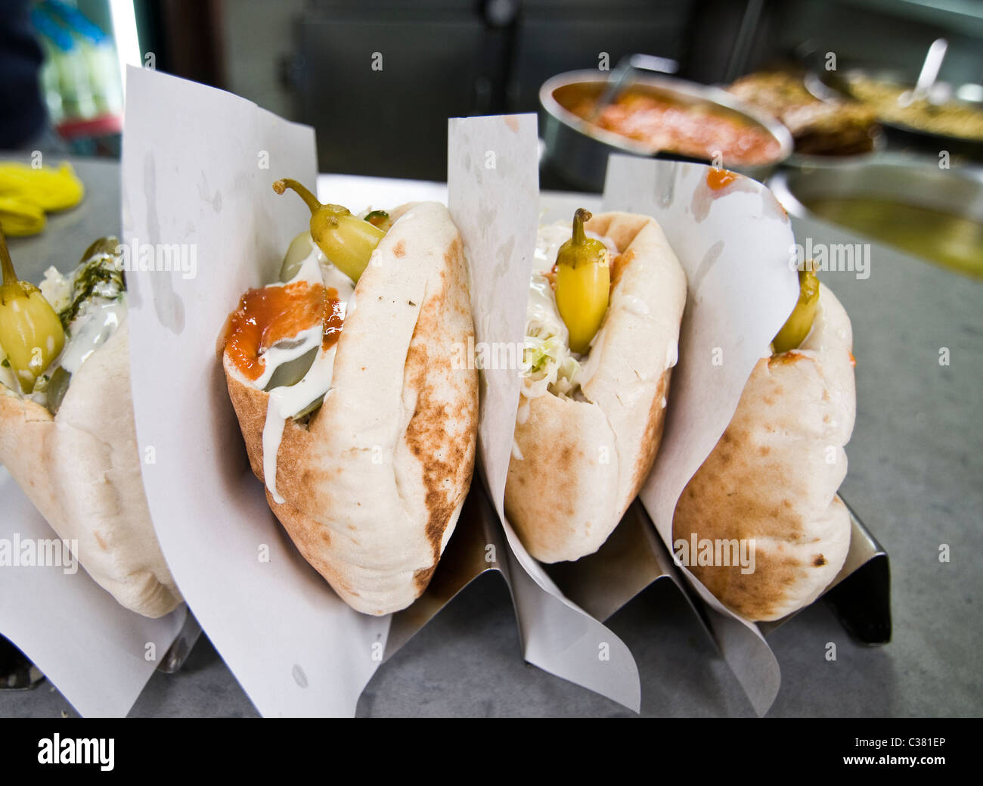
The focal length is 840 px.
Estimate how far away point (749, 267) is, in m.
0.301
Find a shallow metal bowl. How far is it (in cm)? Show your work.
Position in the image: (596, 141)
Opposite edges: (541, 130), (783, 126)
Size in pixels = sqrt((783 - 541)^2 + (130 - 126)^2) = 242 px
Real size ≈ 21.9 cm
Depth = focal length * real size / size in pixels = 840 * 21.9 / 242 = 76.0 cm
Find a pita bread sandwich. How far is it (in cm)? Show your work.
Position in the image: (360, 396)
Opposite edges: (354, 215), (369, 611)
Size in pixels = sqrt((369 - 354)^2 + (611 - 215)^2) = 396 px
Real size ≈ 13.8 cm
Depth = focal length * real size / size in pixels = 840 * 13.8 / 396 = 29.3 cm
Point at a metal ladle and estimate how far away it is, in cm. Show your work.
Position in the image: (624, 76)
Opposite edges: (587, 118), (667, 57)
Size in pixels = sqrt((667 - 587)^2 + (118 - 57)^2) = 101 px
Real size ≈ 10.4 cm
Depth = focal length * real size / size in pixels = 840 * 10.4 / 101 = 86.5 cm
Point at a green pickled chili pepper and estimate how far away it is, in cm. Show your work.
Position in the image: (582, 284)
Opposite edges: (582, 208), (582, 352)
Size in pixels = 352 - 208 = 144 px
Real size ≈ 5.4 cm
Depth = focal length * real size / size in pixels = 840 * 5.4 / 144 = 31.5 cm
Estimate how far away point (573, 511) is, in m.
0.303
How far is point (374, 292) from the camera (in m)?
0.281
